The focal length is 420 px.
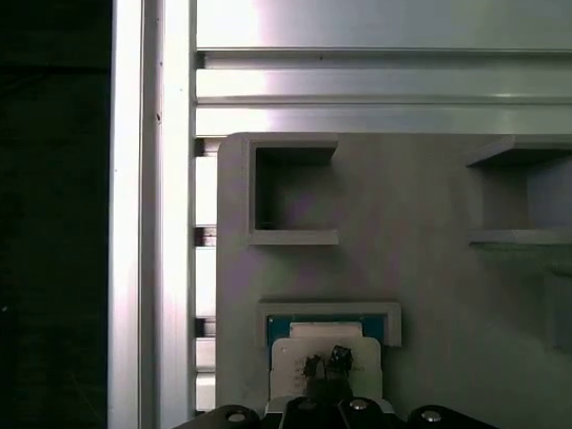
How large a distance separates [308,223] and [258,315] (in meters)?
0.044

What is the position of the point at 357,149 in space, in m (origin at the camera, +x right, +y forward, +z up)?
(0.031, 0.181, 0.029)

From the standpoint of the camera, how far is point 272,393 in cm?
16.1

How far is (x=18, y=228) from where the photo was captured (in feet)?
3.347

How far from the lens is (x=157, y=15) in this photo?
191 mm

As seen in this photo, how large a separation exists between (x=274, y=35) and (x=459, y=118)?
0.093m

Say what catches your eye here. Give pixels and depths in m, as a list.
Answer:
- cpu (315, 340): 0.166 m

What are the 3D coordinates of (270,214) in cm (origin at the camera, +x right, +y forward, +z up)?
(-0.7, 18.0, 0.0)

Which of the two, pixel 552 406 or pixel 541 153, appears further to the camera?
pixel 552 406

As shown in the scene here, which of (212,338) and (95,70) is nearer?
(212,338)

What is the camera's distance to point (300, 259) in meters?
0.179

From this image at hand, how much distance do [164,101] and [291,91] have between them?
57 mm

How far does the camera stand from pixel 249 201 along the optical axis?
0.139 meters

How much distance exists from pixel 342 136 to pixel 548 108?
0.321 feet

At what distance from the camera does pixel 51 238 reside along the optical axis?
1016 millimetres

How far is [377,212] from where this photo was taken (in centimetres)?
17.9

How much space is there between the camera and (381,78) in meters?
0.189
